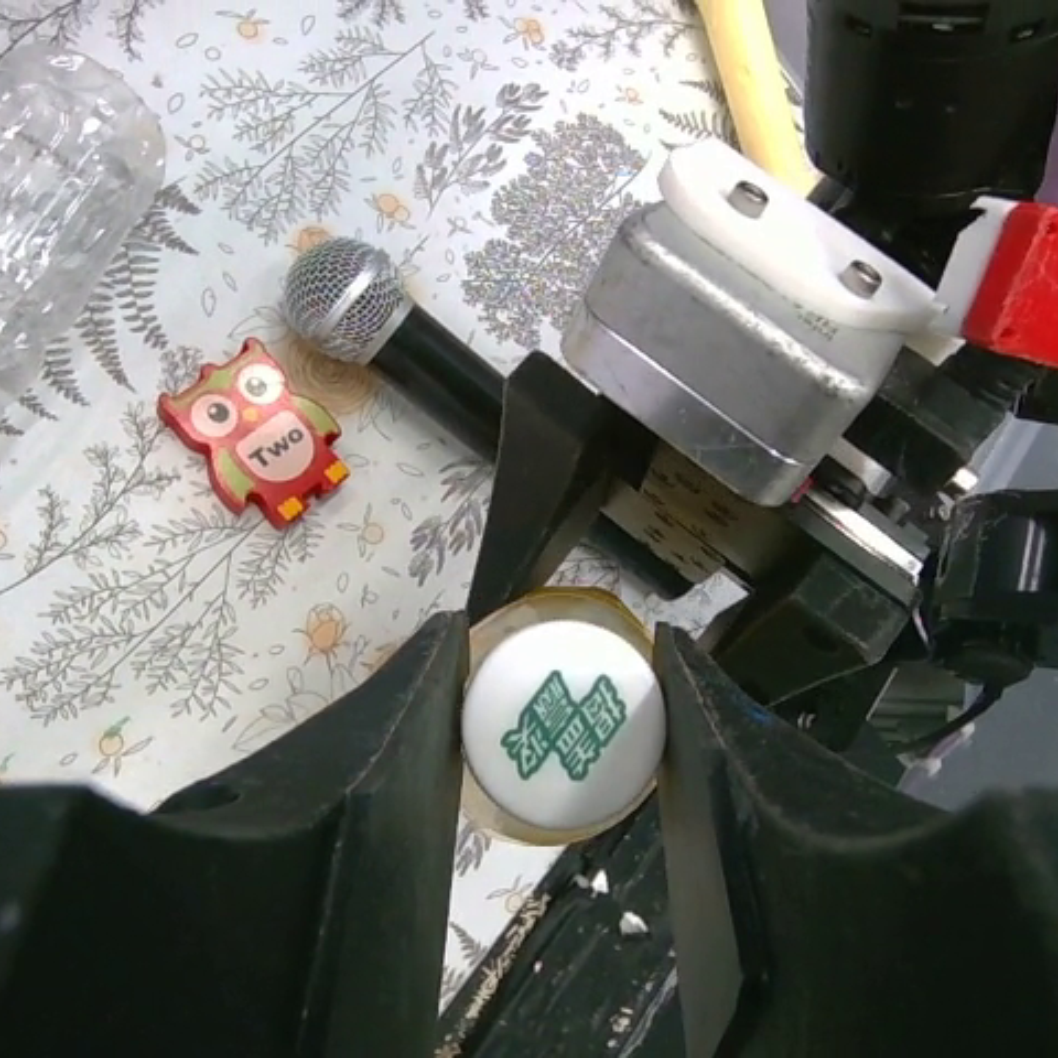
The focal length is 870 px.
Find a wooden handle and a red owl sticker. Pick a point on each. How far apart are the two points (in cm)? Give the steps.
Wooden handle: pixel (732, 54), depth ≈ 50.7 cm
Red owl sticker: pixel (263, 435), depth ≈ 35.1 cm
Difference in the image plane ≈ 32.9 cm
Depth difference = 50.7 - 35.1 = 15.6 cm
Total distance = √(difference in the image plane² + depth difference²) = √(32.9² + 15.6²) = 36.4 cm
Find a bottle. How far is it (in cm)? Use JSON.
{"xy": [7, 219], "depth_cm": 31.7}
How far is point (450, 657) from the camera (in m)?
0.124
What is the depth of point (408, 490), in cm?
39.6
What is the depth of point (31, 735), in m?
0.314
